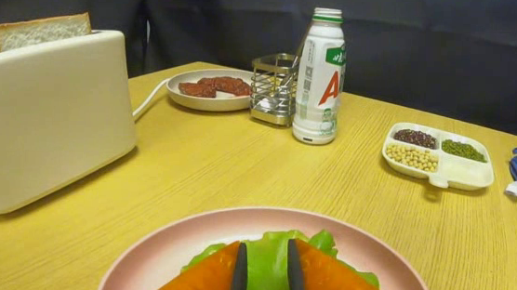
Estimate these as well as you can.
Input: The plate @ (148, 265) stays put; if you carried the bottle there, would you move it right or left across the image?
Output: Left
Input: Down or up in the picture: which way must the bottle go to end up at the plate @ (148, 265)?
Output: Down
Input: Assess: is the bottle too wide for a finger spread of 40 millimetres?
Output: Yes
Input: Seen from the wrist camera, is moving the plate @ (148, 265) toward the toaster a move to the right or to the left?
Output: Left
